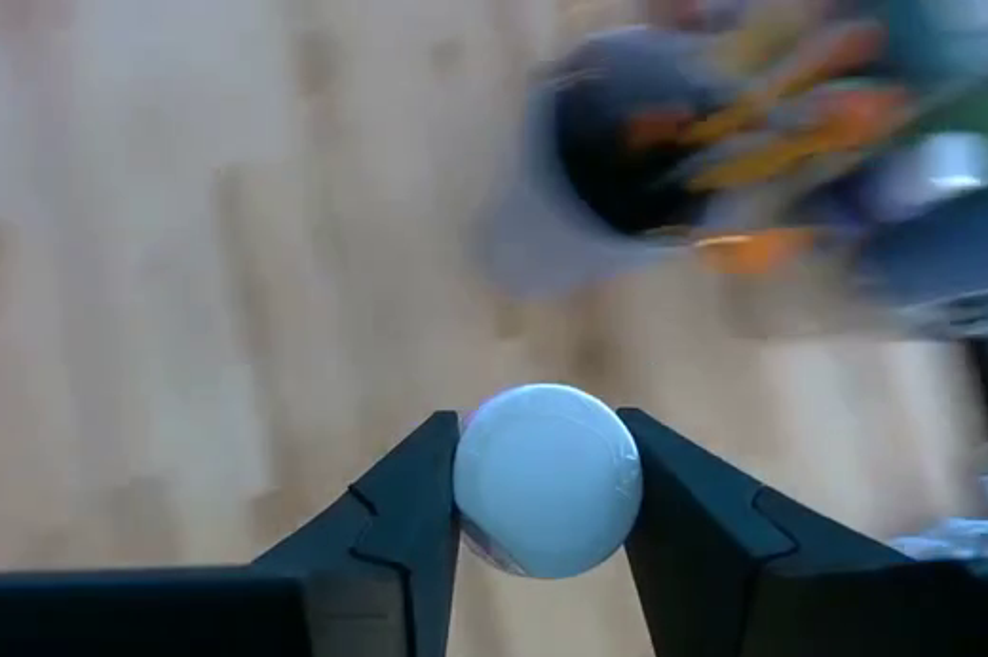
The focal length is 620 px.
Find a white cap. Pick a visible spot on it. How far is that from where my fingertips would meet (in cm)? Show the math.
Where the fingertips would meet: pixel (550, 444), depth ≈ 10.9 cm
White cap: pixel (546, 477), depth ≈ 8.9 cm
Ahead = object depth - fingertip depth = 8.9 - 10.9 = -2.0 cm
Right of the fingertips ≈ -0.3 cm
Down from the fingertips ≈ 0.1 cm
Straight-line distance = √(ahead² + right² + down²) = √((-2.0)² + (-0.3)² + 0.1²) = 2.0 cm
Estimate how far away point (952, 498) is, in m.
0.36
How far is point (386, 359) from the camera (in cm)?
30.3
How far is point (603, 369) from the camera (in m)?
0.33
